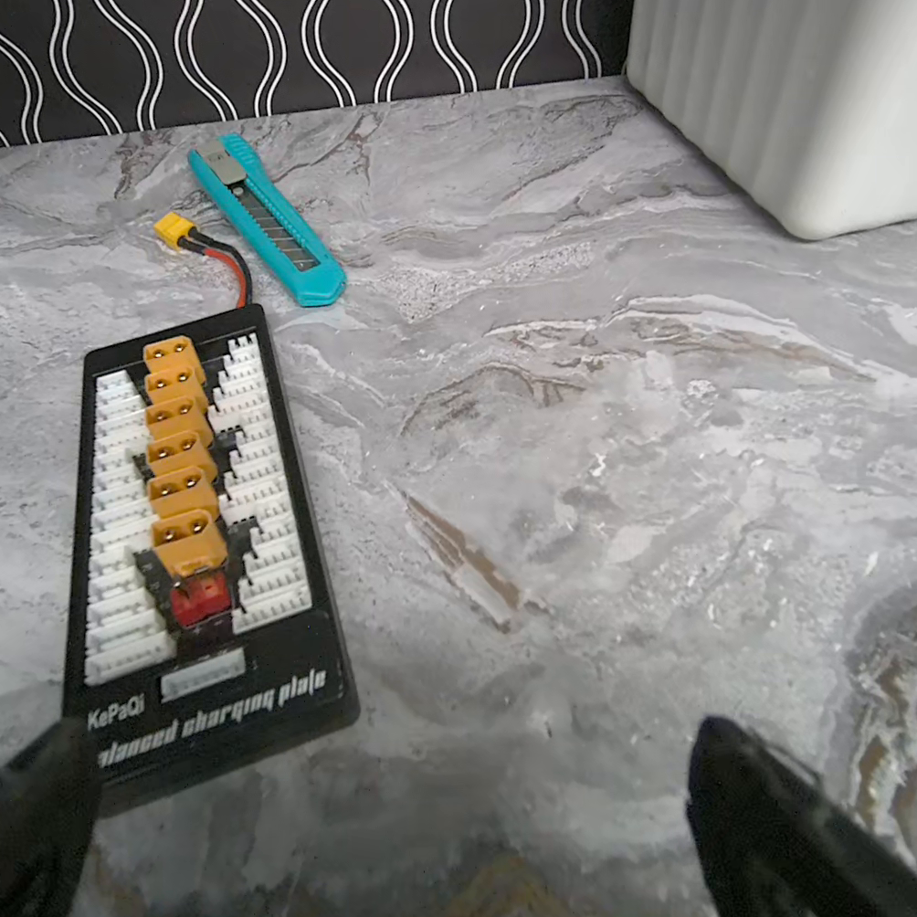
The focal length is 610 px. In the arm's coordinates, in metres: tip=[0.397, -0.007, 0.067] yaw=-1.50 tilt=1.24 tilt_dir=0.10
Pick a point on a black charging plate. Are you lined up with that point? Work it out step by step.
Black charging plate: at (163, 745)
Spot straight below the gripper: (420, 847)
Offset right in the image ≈ -0.057 m
Offset up in the image ≈ 0.016 m
Image right, in the arm's axes = (cos(yaw), sin(yaw)) = (cos(-1.50), sin(-1.50)) = (0.071, -0.997)
Image up, in the arm's axes = (-sin(yaw), cos(yaw)) = (0.997, 0.071)
Move = offset right × image right + offset up × image up = -0.057 × (0.071, -0.997) + 0.016 × (0.997, 0.071) = (0.012, 0.058) m
New position = tip + move = (0.397, -0.007) + (0.012, 0.058) = (0.409, 0.051) m
Length of the move = √(0.012² + 0.058²) = 0.059 m
Lined up (within 0.02 m)? 0.059 ≥ 0.02, so no
